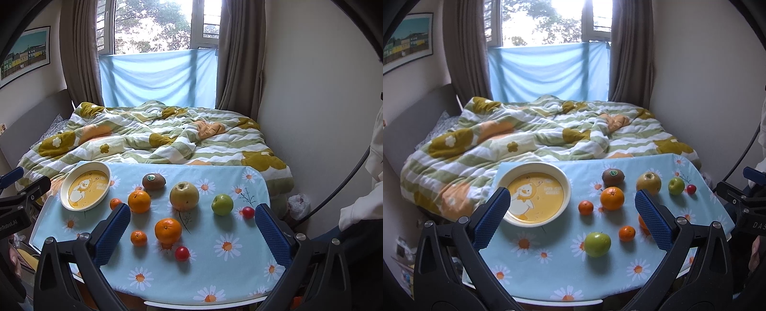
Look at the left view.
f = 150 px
open gripper how much for the yellowish apple at pixel <184, 196>? No need to be exact.
=> ~7 centimetres
How far from the small red fruit at pixel <247, 213> is the big orange at pixel <139, 200>? No need to be exact.
=> ~26 centimetres
What's the kiwi at pixel <154, 181>'s width? No need to be exact.
=> ~5 centimetres
camera to the green apple at pixel <222, 204> distance pls
No need to be exact.
=> ~33 centimetres
Give the depth of the plate at pixel <85, 189> relative to the camera. No need to be exact.
=> ~38 centimetres
